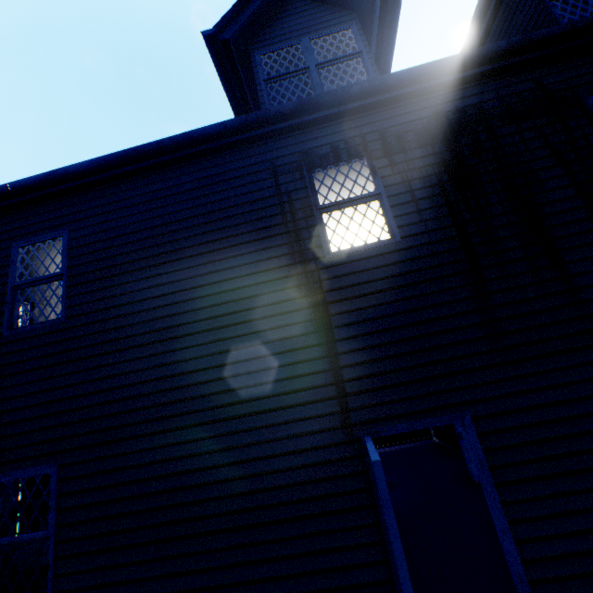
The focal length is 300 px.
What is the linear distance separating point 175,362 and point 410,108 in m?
5.12

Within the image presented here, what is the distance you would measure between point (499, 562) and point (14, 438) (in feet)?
23.0

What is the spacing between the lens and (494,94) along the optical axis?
4.43m

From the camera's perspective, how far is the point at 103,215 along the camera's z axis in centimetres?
488

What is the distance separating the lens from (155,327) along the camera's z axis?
4184mm

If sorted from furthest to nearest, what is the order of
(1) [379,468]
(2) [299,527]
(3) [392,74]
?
(3) [392,74], (2) [299,527], (1) [379,468]

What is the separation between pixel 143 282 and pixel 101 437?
84.4 inches

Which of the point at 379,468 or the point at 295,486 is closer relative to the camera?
the point at 379,468

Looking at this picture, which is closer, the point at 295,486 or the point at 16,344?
the point at 295,486

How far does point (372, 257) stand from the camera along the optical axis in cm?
401

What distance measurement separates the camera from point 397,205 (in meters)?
4.16

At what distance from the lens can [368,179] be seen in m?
6.22

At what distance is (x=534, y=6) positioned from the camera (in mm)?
5145

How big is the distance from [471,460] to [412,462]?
2690 millimetres

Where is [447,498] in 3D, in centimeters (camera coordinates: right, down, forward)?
(334, 446, 654)

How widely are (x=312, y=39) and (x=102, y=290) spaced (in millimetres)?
5850

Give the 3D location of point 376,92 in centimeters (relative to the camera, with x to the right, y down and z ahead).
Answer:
(118, -301, 436)

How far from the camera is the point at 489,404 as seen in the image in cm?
333

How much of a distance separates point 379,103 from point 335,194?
2102mm

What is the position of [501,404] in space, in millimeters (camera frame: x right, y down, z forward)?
(2293, 1206, 3312)

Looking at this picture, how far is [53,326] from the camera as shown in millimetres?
4430

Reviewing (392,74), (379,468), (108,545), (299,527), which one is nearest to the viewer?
(379,468)

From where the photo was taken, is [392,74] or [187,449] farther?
[392,74]
